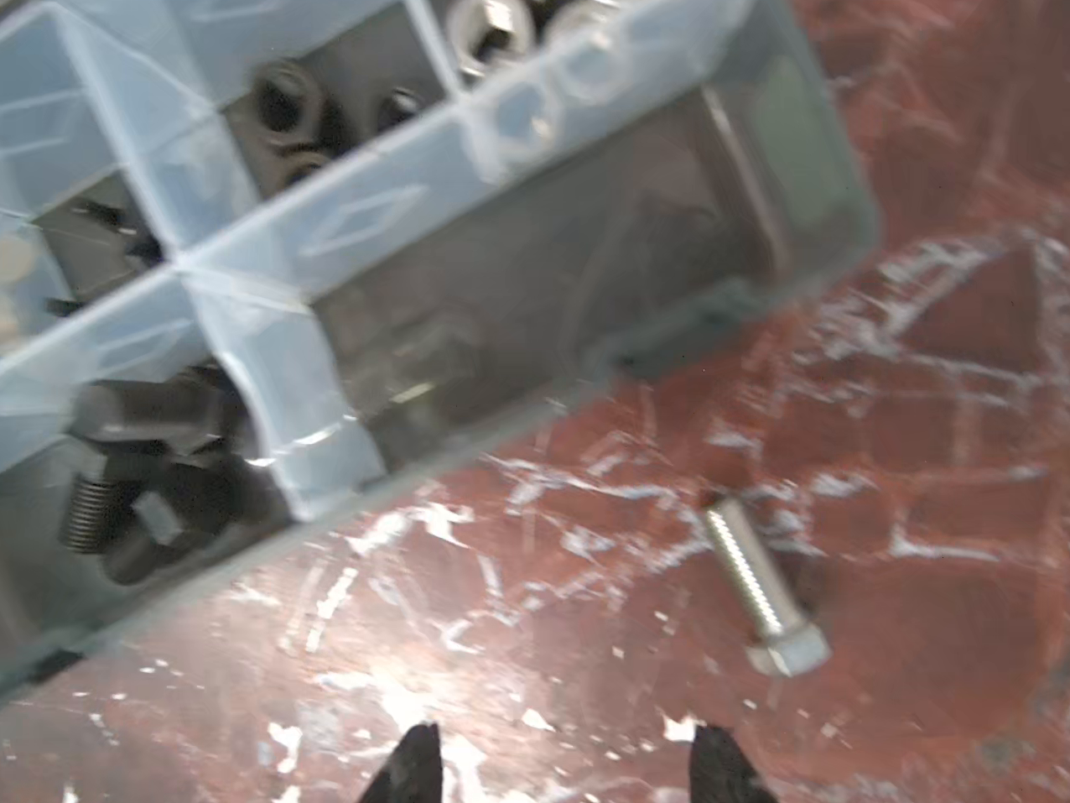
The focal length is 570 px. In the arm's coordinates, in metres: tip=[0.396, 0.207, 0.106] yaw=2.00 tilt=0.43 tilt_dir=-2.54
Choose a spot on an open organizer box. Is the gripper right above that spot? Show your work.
Open organizer box: pixel (559, 269)
Where the gripper would land: (574, 574)
Gap right in the picture: about -0.005 m
Gap up in the picture: about 0.093 m
Picture right, in the arm's axes = (cos(yaw), sin(yaw)) = (cos(2.00), sin(2.00)) = (-0.416, 0.909)
Picture up, in the arm's axes = (-sin(yaw), cos(yaw)) = (-0.909, -0.416)
Move = gap right * picture right + gap up * picture up = -0.005 * (-0.416, 0.909) + 0.093 * (-0.909, -0.416) = (-0.082, -0.043) m
Goal = tip + move = (0.396, 0.207) + (-0.082, -0.043) = (0.314, 0.164) m
Distance to move = sqrt((-0.082)^2 + (-0.043)^2) = 0.093 m
Lined up (within 0.02 m)? 0.093 >= 0.02, so no
